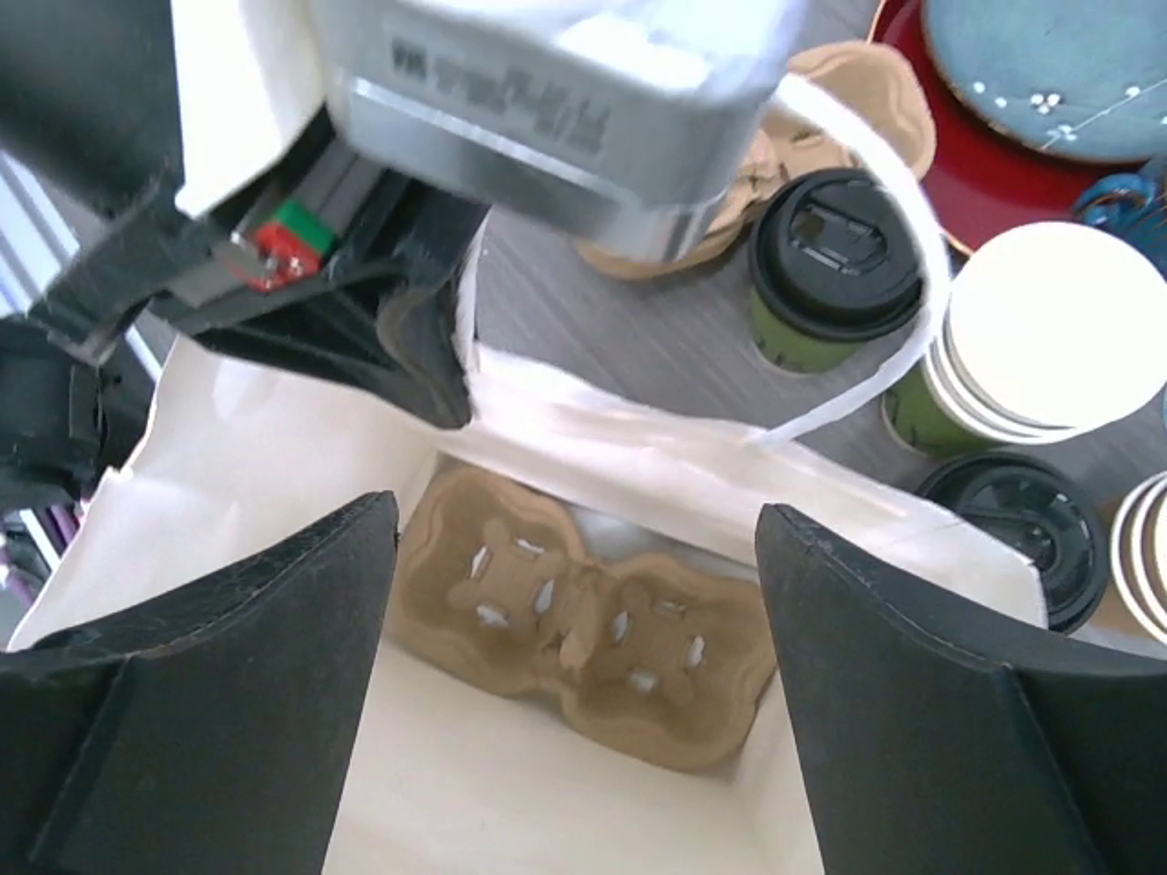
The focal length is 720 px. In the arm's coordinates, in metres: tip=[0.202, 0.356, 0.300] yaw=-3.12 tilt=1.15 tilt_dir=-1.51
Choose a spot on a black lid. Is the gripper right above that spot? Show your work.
Black lid: at (832, 256)
Where the gripper would land: (619, 592)
Offset right in the picture ≈ 0.103 m
Offset up in the picture ≈ 0.148 m
Picture right, in the arm's axes = (cos(yaw), sin(yaw)) = (cos(-3.12), sin(-3.12)) = (-1.000, -0.022)
Picture up, in the arm's axes = (-sin(yaw), cos(yaw)) = (0.022, -1.000)
Move = offset right × picture right + offset up × picture up = 0.103 × (-1.000, -0.022) + 0.148 × (0.022, -1.000) = (-0.100, -0.150) m
New position = tip + move = (0.202, 0.356) + (-0.100, -0.150) = (0.102, 0.206) m
Length of the move = √((-0.100)² + (-0.150)²) = 0.180 m
Lined up (within 0.02 m)? 0.180 ≥ 0.02, so no
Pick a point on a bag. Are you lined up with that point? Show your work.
Bag: at (165, 518)
Where the gripper would land: (619, 592)
Offset right in the picture ≈ -0.112 m
Offset up in the picture ≈ 0.005 m
Picture right, in the arm's axes = (cos(yaw), sin(yaw)) = (cos(-3.12), sin(-3.12)) = (-1.000, -0.022)
Picture up, in the arm's axes = (-sin(yaw), cos(yaw)) = (0.022, -1.000)
Move = offset right × picture right + offset up × picture up = -0.112 × (-1.000, -0.022) + 0.005 × (0.022, -1.000) = (0.112, -0.003) m
New position = tip + move = (0.202, 0.356) + (0.112, -0.003) = (0.314, 0.353) m
Length of the move = √(0.112² + (-0.003)²) = 0.112 m
Lined up (within 0.02 m)? 0.112 ≥ 0.02, so no
